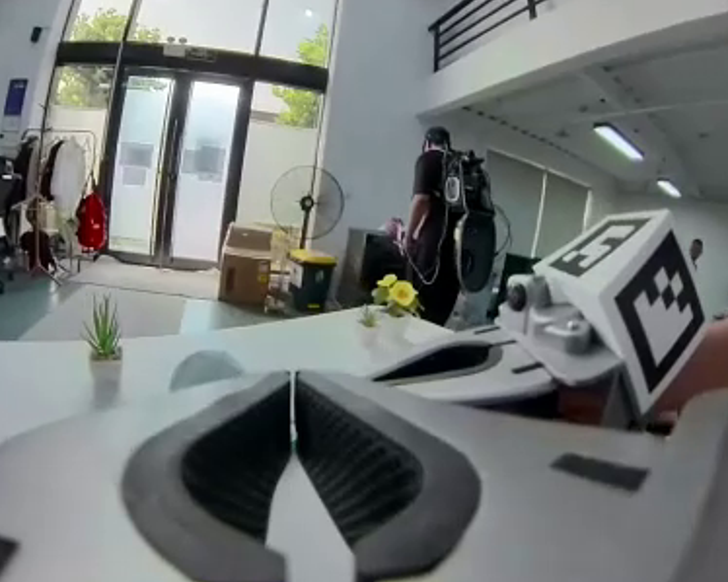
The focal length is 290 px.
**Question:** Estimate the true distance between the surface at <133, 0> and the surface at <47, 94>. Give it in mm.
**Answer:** Somewhere around 1563 millimetres.

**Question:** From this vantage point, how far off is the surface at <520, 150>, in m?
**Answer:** Maybe 4.008 metres.

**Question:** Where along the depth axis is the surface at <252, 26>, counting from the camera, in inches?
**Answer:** Its depth is about 92.2 inches.

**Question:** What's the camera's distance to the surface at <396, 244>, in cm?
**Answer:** Its depth is about 282.9 centimetres.

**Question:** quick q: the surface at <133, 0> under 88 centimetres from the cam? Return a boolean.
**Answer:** False

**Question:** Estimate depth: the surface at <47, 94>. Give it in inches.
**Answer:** About 61.3 inches from the camera.

